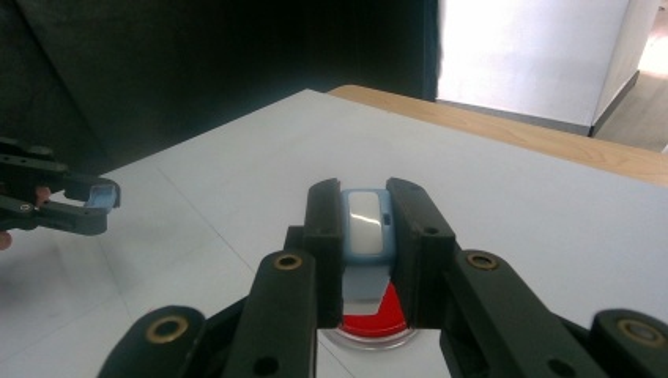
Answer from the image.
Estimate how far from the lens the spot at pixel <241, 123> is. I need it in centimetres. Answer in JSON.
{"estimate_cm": 54.1}
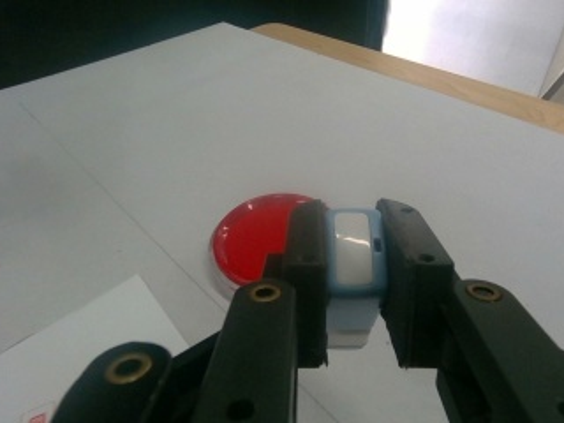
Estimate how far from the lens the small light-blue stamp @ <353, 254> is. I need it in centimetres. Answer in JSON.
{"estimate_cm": 8.7}
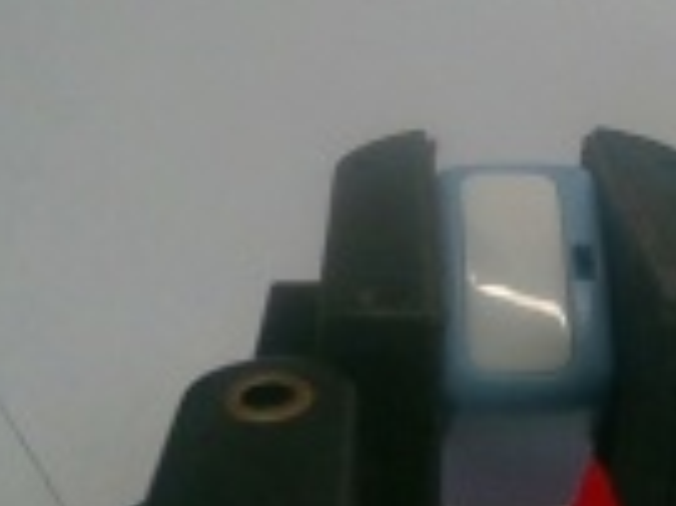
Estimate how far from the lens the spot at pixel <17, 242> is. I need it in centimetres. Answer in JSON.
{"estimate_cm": 22.4}
